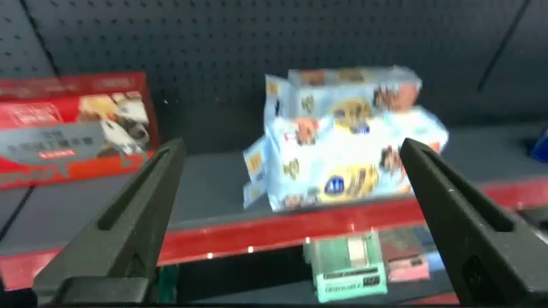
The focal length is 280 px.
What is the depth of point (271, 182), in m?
0.338
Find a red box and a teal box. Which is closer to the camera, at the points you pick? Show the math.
Red box: at (79, 127), depth: about 34.1 cm
Teal box: at (348, 275), depth: about 66.1 cm
Comparison: 34.1 < 66.1
Answer: red box
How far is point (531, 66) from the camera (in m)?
0.690
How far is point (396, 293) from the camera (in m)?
0.686
